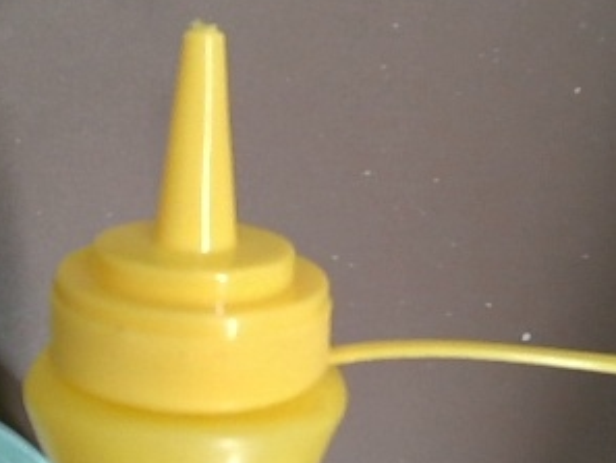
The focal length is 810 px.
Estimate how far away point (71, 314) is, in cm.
10.8
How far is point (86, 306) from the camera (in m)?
0.11
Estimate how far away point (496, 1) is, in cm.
28.8
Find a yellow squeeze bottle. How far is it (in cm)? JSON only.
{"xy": [187, 399], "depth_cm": 10.5}
